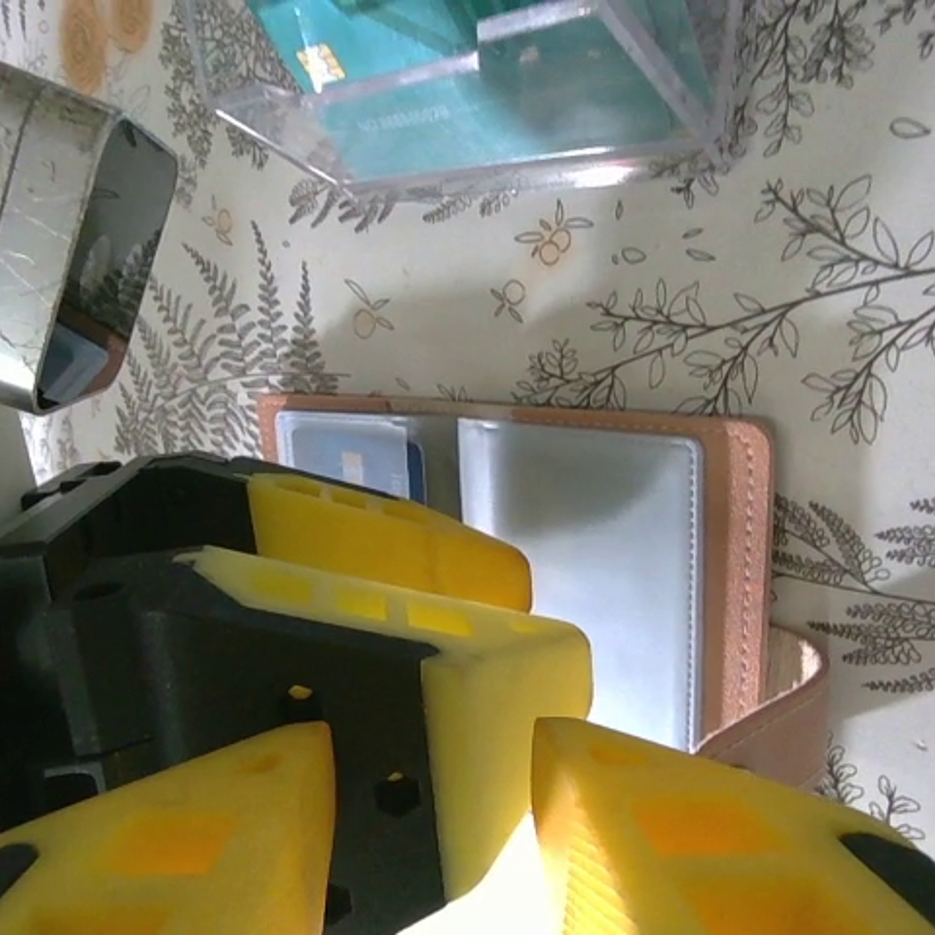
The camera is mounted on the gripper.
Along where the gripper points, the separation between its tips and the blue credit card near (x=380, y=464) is 4.4 inches.
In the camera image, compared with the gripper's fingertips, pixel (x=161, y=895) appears lower.
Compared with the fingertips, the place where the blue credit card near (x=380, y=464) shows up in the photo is higher.
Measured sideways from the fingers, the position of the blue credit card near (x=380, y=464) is 0.5 inches left.
